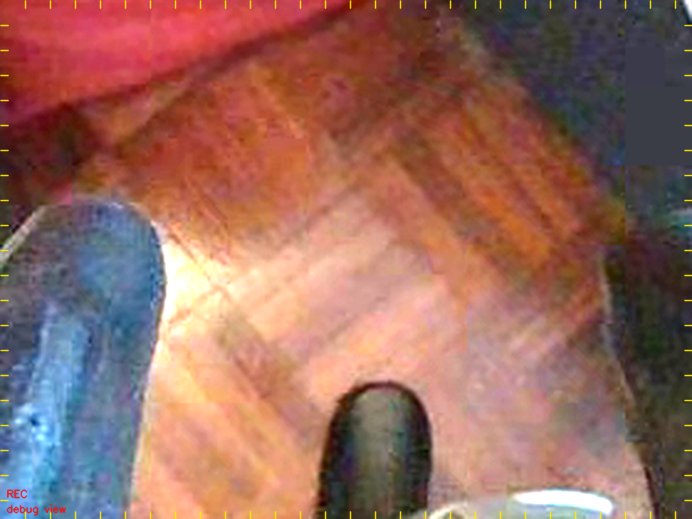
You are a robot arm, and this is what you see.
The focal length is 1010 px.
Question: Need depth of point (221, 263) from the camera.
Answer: approx. 679 mm

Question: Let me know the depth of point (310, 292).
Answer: approx. 683 mm

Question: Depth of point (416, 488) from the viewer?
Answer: approx. 645 mm

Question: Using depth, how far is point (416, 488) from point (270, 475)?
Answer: approx. 97 mm

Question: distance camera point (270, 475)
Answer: approx. 666 mm

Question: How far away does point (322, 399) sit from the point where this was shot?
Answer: approx. 674 mm

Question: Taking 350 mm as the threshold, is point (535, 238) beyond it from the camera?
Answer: yes

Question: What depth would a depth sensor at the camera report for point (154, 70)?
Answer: approx. 658 mm

